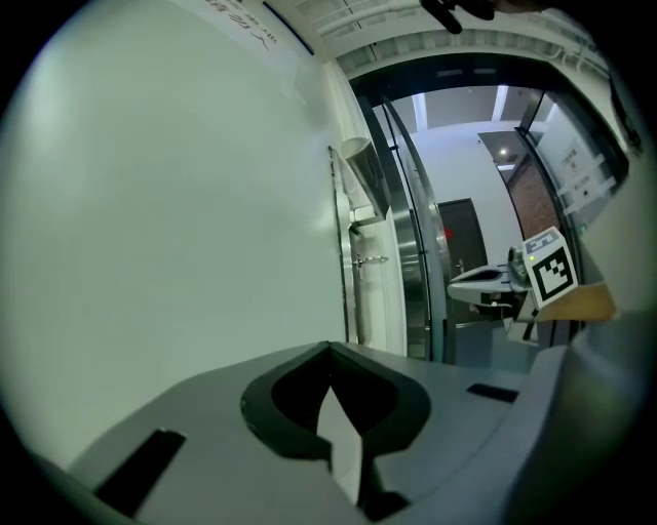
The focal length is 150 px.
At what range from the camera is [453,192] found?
247.0cm

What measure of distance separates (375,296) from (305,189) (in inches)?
7.58

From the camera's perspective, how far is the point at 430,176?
269.9cm

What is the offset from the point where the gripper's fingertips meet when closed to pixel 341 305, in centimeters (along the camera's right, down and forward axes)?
(0.9, -0.3, 6.7)

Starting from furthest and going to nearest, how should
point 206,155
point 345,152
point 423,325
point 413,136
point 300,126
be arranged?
1. point 413,136
2. point 423,325
3. point 300,126
4. point 345,152
5. point 206,155

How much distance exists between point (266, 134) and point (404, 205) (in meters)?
0.543

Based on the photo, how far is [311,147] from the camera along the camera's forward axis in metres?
0.174

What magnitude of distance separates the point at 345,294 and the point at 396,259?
0.603 feet

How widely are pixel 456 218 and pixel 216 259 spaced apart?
3579 mm

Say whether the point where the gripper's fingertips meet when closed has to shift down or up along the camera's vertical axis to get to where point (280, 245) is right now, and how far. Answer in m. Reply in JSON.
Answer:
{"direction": "up", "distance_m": 0.066}

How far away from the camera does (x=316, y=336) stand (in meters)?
0.130

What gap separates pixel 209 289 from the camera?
0.064 metres

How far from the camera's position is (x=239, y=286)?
7.9 cm

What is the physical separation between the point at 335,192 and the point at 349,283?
5.09 inches

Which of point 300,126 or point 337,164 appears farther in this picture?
point 337,164

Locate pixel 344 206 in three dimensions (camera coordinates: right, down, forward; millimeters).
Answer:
(24, -77, 206)

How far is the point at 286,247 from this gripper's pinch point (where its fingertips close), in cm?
7.6

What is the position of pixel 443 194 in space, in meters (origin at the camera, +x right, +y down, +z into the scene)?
(2.381, -1.392, 2.560)

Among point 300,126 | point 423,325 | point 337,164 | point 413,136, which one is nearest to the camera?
point 300,126

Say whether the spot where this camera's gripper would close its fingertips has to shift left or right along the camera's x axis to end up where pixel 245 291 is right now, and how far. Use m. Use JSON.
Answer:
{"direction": "left", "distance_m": 0.054}

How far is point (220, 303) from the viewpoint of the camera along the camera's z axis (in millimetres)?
68

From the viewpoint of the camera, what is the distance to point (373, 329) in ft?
0.780

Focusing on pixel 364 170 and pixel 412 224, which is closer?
pixel 364 170

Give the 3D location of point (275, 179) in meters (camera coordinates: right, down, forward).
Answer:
(-0.042, -0.068, 0.114)

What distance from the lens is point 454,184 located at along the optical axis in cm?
245.6

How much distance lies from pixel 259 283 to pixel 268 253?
0.070 ft

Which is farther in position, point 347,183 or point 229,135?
point 347,183
